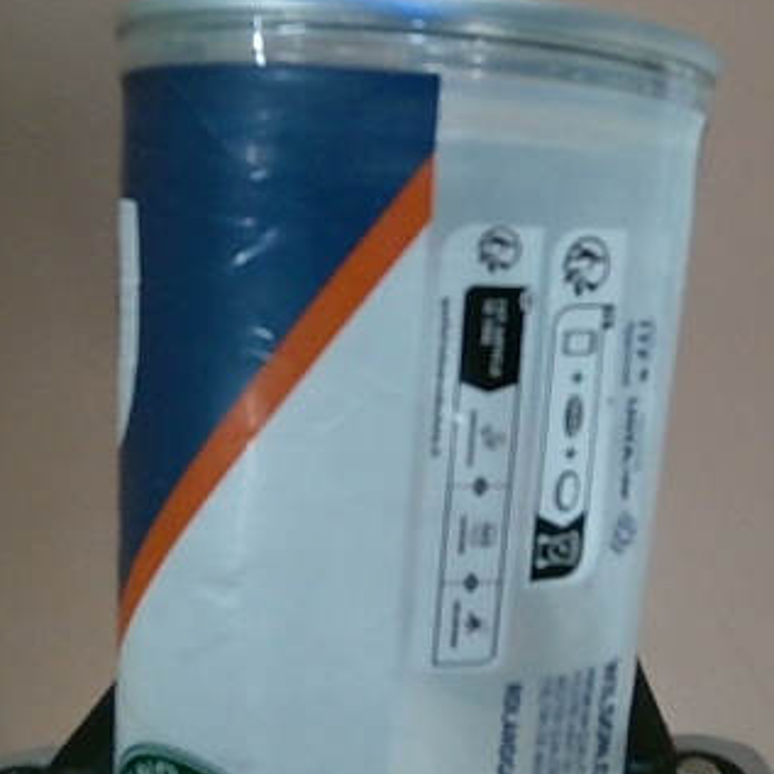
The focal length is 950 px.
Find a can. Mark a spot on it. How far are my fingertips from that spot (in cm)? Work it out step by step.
Where the fingertips would meet: pixel (385, 682), depth ≈ 16.4 cm
Can: pixel (406, 198), depth ≈ 9.2 cm
Ahead = object depth − fingertip depth = 9.2 − 16.4 = -7.2 cm
Right of the fingertips ≈ 0.7 cm
Down from the fingertips ≈ -7.3 cm
Total distance = √(ahead² + right² + down²) = √((-7.2)² + 0.7² + (-7.3)²) = 10.3 cm
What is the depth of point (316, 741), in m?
0.097
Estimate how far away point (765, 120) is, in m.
0.286
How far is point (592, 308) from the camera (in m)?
0.100
